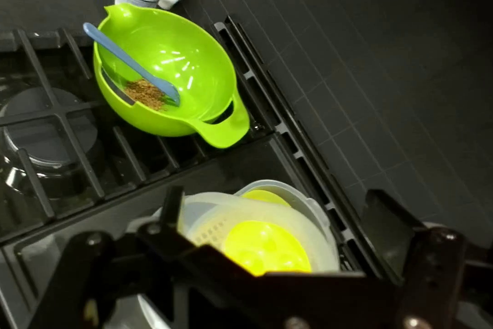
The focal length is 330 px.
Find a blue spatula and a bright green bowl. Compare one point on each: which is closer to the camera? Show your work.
Blue spatula: at (128, 59), depth: about 41.8 cm
Bright green bowl: at (196, 59), depth: about 48.2 cm
Compare the depths: 41.8 < 48.2
Answer: blue spatula
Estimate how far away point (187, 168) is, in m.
0.484
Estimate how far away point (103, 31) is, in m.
0.413
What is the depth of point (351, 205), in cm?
63.0
